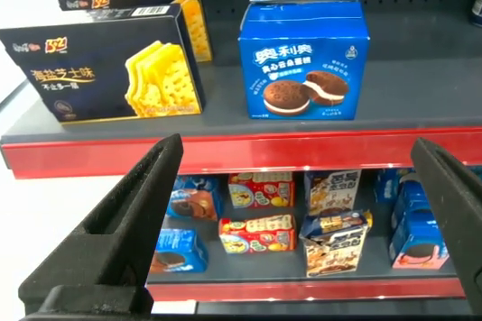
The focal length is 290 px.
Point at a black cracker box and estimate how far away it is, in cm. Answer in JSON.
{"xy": [120, 69], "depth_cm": 28.1}
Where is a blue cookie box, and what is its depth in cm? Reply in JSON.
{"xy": [302, 58], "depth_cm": 25.7}
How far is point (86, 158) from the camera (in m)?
0.31
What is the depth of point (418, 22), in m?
0.46
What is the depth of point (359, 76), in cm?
26.3
